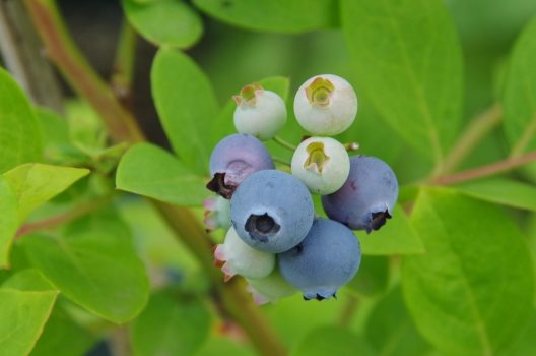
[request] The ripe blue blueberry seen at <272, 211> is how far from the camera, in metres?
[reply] 0.222 m
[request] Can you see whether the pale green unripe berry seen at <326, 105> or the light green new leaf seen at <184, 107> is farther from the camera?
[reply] the light green new leaf
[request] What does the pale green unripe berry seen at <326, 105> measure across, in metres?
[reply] 0.012 m
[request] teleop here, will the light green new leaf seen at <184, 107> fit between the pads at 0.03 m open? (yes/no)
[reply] yes
